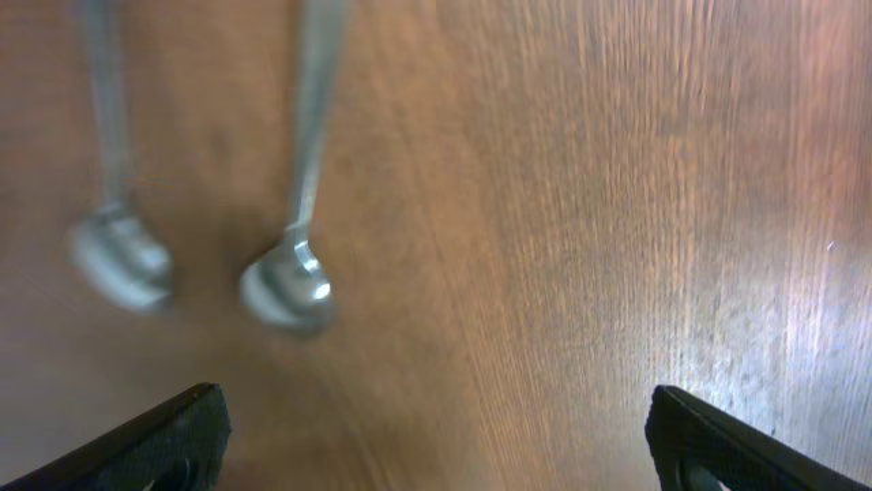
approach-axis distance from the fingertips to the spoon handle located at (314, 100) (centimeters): 10.7
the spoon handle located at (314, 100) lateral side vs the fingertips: left
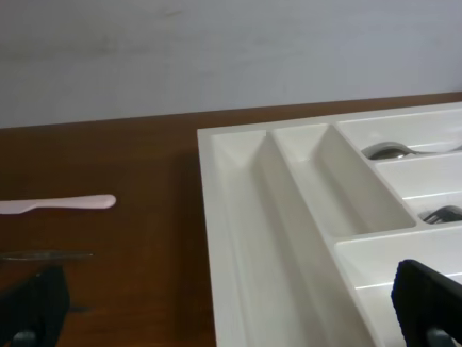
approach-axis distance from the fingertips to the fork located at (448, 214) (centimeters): 21.3
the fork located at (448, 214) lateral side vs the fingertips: right
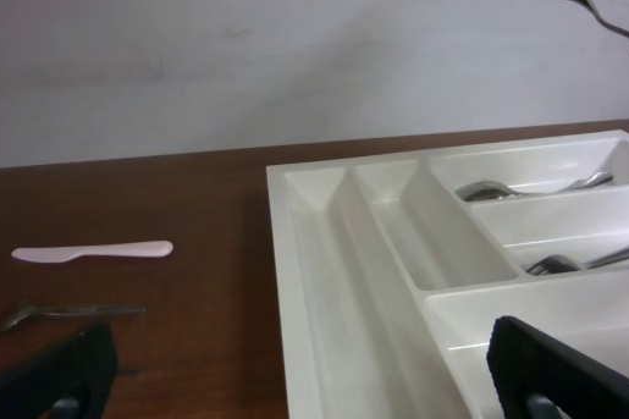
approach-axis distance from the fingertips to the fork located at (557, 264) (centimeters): 21.2
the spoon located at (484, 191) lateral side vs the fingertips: right
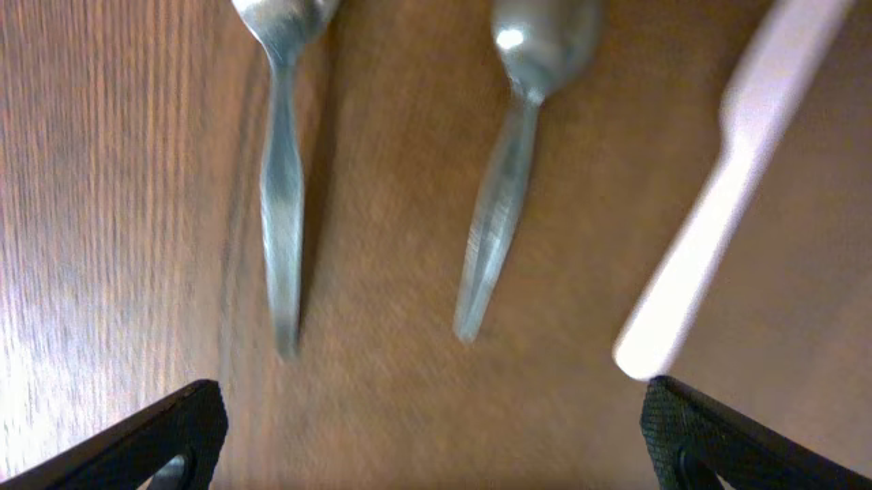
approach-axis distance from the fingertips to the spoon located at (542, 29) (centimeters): 8.1
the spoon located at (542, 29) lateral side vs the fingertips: right
